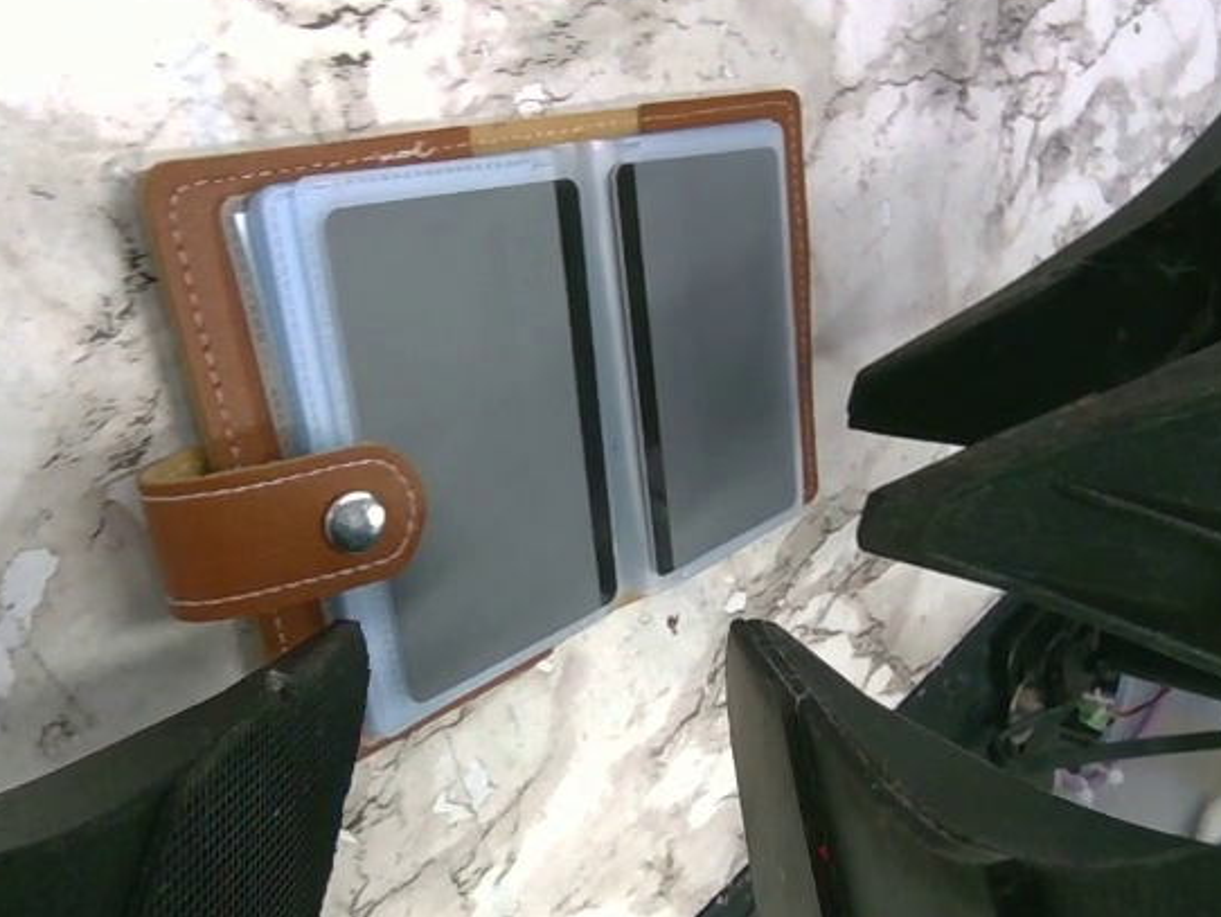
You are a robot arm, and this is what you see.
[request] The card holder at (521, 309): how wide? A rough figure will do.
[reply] 0.10 meters
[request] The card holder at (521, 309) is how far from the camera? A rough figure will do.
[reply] 0.18 meters
